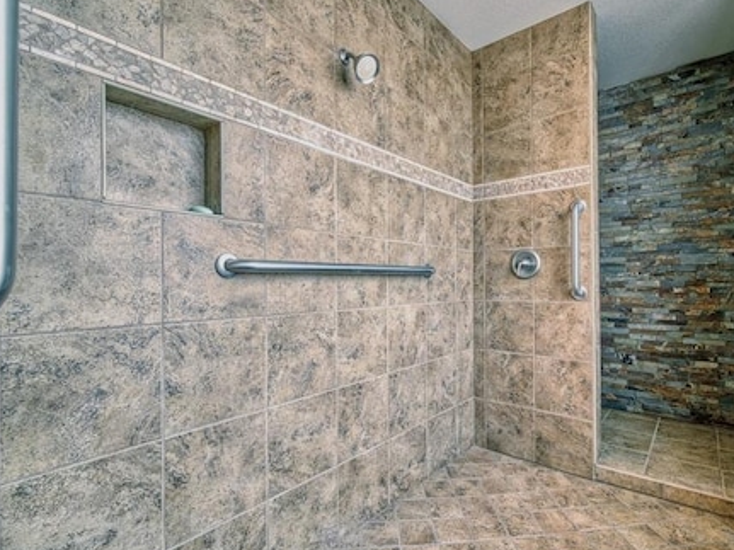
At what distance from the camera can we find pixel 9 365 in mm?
782

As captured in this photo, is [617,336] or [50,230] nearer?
[50,230]

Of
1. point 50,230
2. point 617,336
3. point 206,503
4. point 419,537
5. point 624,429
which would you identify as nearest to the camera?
point 50,230

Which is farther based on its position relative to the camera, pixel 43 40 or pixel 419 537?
pixel 419 537

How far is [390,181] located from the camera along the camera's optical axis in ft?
5.15

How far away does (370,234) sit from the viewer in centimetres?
147

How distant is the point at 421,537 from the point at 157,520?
86 cm

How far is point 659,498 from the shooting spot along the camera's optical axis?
143cm

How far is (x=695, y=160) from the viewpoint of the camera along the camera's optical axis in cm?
209

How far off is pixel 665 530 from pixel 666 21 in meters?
2.26

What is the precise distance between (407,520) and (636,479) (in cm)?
99

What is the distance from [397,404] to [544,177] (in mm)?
1263

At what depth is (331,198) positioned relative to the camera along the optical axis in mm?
1333

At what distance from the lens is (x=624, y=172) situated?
2357 millimetres

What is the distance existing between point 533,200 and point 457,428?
1206 mm

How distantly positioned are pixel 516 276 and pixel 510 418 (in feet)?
2.36

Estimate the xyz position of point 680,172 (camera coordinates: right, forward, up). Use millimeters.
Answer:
(1934, 2142, 626)

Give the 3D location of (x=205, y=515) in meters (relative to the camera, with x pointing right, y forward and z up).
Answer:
(-0.39, 1.00, -0.60)

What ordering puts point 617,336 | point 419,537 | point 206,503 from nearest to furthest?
point 206,503, point 419,537, point 617,336

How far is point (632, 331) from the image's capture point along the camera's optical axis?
232cm

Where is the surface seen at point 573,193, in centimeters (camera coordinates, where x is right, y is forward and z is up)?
(97, 168, 38)

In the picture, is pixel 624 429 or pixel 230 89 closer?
pixel 230 89

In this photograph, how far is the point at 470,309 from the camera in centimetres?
202
